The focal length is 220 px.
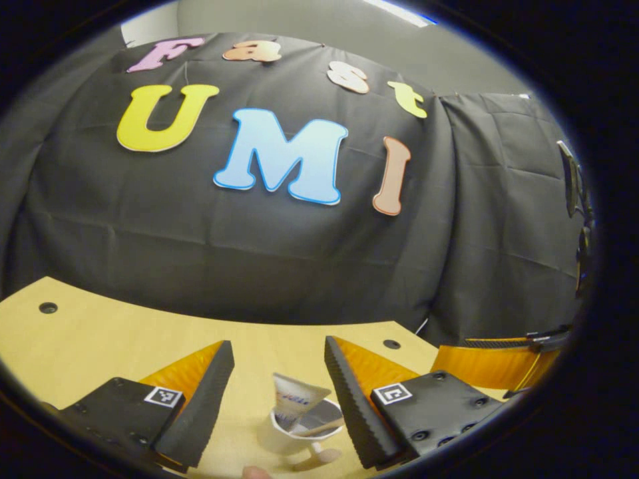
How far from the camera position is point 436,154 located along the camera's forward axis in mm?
907

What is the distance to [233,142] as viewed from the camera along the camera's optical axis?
60.6 centimetres

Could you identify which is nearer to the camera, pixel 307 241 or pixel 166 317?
pixel 166 317

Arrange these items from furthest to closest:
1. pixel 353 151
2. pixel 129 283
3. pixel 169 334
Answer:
pixel 353 151 → pixel 129 283 → pixel 169 334

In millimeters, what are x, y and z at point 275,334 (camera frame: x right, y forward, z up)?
(-102, 474, -275)

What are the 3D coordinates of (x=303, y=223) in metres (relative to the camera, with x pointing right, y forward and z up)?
(-0.054, 0.710, 0.063)

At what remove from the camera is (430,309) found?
1028 millimetres

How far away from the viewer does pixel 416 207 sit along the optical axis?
889mm

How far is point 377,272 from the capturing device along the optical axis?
843 millimetres

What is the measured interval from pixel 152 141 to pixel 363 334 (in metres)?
1.001

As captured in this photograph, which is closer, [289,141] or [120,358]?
[120,358]

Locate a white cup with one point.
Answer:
(285, 440)

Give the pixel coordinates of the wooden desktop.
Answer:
(105,339)

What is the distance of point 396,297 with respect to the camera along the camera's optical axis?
0.911 metres

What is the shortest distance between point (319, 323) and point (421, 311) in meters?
0.613

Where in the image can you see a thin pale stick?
(317, 430)

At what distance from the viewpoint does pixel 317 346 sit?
457 mm

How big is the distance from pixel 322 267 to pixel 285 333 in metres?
0.323

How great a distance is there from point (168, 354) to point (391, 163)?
1.005 m

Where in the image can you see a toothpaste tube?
(297, 398)

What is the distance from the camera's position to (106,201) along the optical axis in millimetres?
411
